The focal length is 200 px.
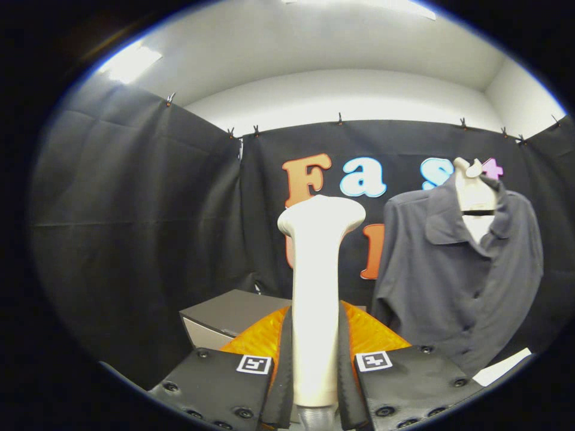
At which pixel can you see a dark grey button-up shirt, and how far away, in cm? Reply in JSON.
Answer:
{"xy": [455, 275], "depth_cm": 25.4}

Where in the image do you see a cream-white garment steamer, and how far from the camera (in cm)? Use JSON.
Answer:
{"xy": [316, 287], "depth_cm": 12.0}

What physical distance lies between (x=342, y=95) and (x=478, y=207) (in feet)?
4.429

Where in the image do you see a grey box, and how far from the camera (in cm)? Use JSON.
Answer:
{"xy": [227, 317], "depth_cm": 47.5}

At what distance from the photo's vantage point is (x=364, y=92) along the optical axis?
3.621 feet

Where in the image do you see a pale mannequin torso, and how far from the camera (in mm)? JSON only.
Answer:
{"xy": [474, 194], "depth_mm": 275}

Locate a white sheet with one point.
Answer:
(502, 366)

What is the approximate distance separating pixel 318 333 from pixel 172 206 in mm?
857

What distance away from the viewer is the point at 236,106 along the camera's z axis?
150.6 centimetres

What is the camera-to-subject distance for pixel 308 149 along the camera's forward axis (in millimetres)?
1125

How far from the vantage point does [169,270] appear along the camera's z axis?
0.706 meters

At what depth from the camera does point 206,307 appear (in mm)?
523

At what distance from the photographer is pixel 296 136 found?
1.173 metres

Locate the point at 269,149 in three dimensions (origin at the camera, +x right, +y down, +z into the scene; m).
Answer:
(-0.131, -0.499, 1.227)

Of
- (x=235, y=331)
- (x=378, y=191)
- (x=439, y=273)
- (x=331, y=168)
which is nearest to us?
(x=439, y=273)

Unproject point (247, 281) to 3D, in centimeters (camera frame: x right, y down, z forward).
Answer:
(-26.5, 47.2, 117.3)

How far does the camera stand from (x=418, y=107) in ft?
3.038

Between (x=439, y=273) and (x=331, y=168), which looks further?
(x=331, y=168)

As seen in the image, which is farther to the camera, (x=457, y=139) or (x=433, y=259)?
(x=457, y=139)

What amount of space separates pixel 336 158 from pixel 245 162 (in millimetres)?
600

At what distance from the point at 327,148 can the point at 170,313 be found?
1284 mm

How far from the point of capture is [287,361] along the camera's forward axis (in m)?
0.065
